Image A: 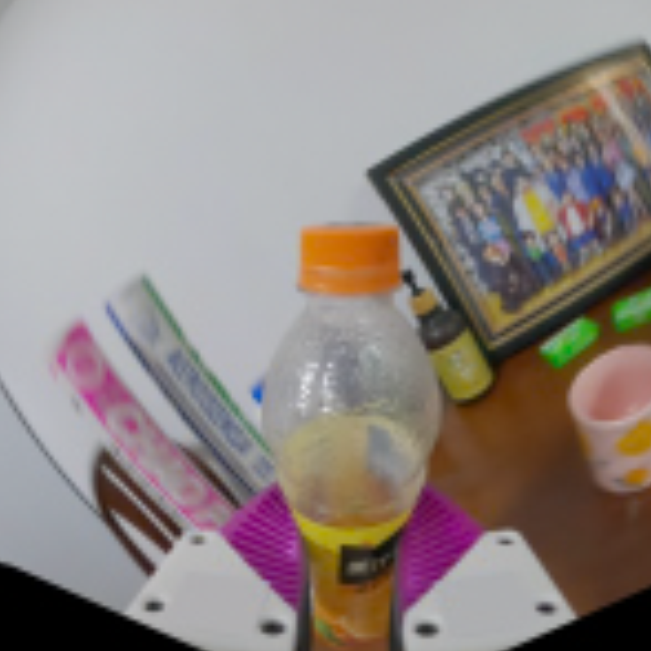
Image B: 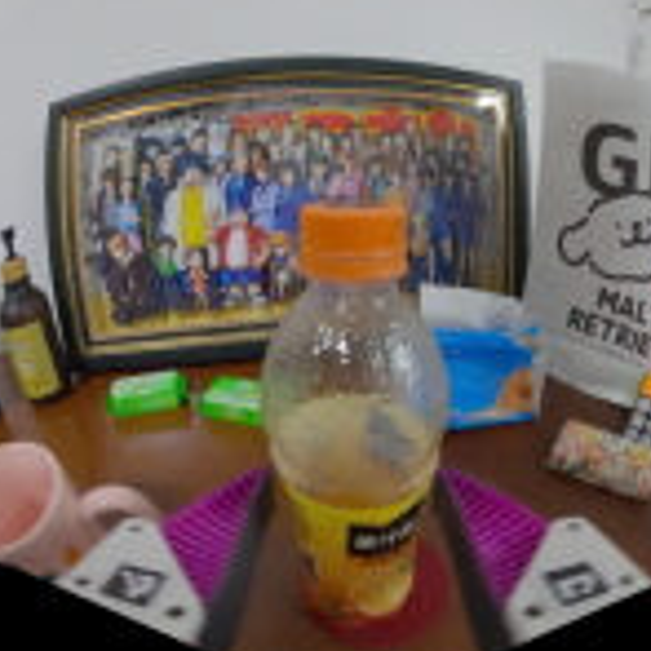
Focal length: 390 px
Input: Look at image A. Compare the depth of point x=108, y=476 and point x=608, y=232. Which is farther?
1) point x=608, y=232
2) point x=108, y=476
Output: 2) point x=108, y=476
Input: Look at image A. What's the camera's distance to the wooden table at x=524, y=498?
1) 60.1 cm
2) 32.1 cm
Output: 2) 32.1 cm
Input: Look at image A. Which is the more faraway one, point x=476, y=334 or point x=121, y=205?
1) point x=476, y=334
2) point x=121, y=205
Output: 2) point x=121, y=205
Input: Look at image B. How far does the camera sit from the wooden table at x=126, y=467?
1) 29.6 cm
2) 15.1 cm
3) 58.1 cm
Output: 1) 29.6 cm
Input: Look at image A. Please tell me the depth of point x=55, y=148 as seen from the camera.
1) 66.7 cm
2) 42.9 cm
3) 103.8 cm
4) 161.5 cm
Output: 1) 66.7 cm
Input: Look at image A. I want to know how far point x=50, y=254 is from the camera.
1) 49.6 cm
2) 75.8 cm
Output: 2) 75.8 cm
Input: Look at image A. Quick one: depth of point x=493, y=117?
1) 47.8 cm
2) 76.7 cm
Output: 1) 47.8 cm
